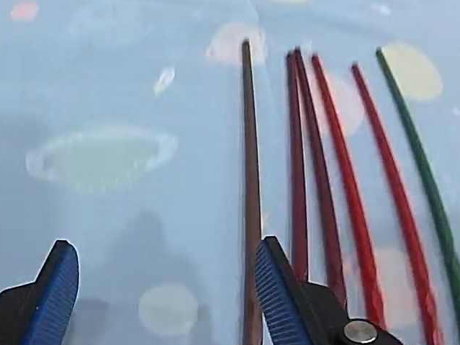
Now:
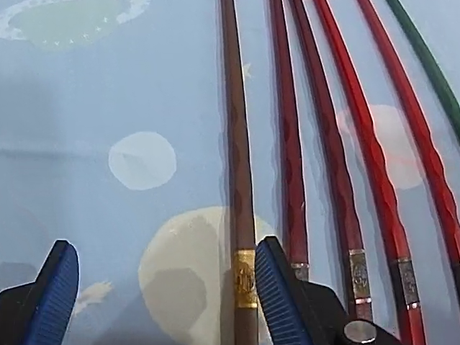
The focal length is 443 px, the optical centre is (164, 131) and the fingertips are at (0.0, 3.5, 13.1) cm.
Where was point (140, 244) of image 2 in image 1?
out of view
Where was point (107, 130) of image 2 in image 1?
[136, 280]
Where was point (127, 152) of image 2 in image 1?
[153, 302]
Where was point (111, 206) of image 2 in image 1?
out of view
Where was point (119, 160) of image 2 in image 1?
[147, 310]
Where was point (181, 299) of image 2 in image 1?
out of view
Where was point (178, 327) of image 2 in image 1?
out of view
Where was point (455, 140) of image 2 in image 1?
[447, 279]
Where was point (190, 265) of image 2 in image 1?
out of view
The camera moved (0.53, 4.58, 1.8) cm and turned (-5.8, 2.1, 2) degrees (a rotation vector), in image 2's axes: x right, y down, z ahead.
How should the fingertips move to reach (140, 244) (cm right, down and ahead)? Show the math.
In image 1: out of view, so can't triangulate
Estimated depth ≈ 14.6 cm
Right of the camera = (x − centre x) × depth ÷ focal length = (140 − 164) × 14.6 ÷ 443 = -0.8 cm
Down from the camera = (y − centre y) × depth ÷ focal length = (244 − 131) × 14.6 ÷ 443 = 3.7 cm
From the fingertips = (right, down, depth) − fingertips = (-0.8, 3.7, 14.6) − (0.0, 3.5, 13.1) = (-0.8, 0.2, 1.5) cm
Would the fingertips close on that exact spot? maybe
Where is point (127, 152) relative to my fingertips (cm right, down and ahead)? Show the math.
In image 1: (153, 302)
Lens distortion: too large to triangulate
Estimated depth ≈ 16.3 cm
Right of the camera = (x − centre x) × depth ÷ focal length = (127 − 164) × 16.3 ÷ 443 = -1.4 cm
Down from the camera = (y − centre y) × depth ÷ focal length = (152 − 131) × 16.3 ÷ 443 = 0.8 cm
From the fingertips = (right, down, depth) − fingertips = (-1.4, 0.8, 16.3) − (0.0, 3.5, 13.1) = (-1.4, -2.7, 3.2) cm
Would the fingertips close on that exact spot? no
